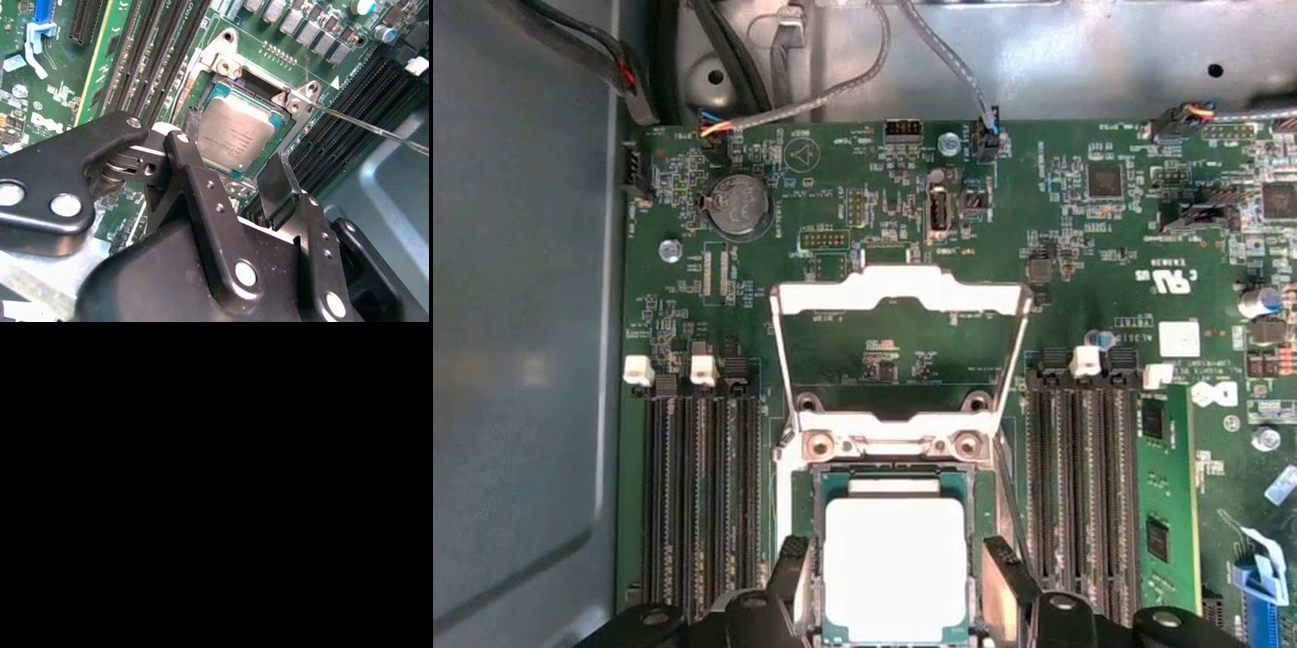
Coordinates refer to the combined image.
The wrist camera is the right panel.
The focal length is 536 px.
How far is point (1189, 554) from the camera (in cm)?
13.9
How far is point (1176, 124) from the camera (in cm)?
16.9
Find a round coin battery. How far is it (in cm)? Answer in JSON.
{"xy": [737, 204], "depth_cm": 17.5}
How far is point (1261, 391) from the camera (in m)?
0.172
